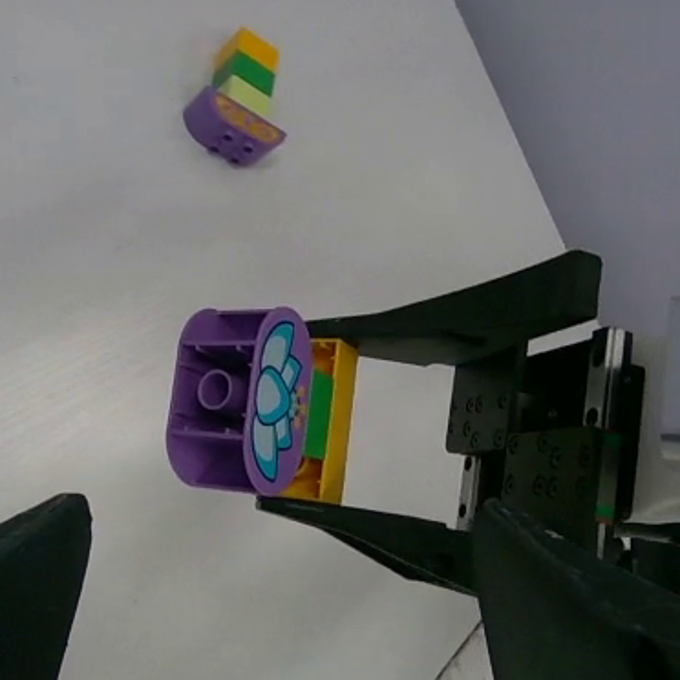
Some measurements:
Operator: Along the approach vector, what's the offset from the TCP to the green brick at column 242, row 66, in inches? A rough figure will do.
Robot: 16 inches.
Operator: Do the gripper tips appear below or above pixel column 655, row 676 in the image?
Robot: Above.
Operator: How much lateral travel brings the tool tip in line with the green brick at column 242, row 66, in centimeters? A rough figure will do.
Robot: Left by 4 centimeters.
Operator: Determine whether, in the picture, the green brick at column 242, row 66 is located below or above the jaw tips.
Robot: Above.
